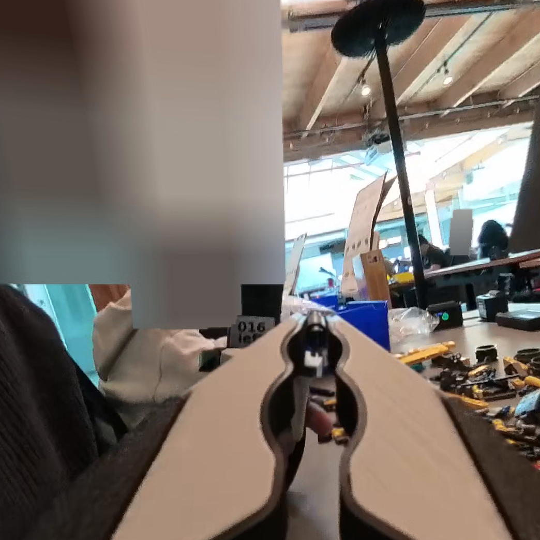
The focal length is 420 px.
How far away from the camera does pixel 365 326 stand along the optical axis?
73.2 centimetres

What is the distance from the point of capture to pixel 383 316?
736 millimetres

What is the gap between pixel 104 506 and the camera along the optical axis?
0.067 metres

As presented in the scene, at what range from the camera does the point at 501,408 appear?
0.349 meters

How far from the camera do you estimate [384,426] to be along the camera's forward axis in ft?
0.263

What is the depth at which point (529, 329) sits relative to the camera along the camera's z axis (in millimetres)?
665

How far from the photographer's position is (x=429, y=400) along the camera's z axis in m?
0.087

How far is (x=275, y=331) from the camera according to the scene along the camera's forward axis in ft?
0.398

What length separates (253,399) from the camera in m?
0.092

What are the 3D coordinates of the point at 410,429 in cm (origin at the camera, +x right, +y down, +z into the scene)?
(2.9, 3.4, 7.9)
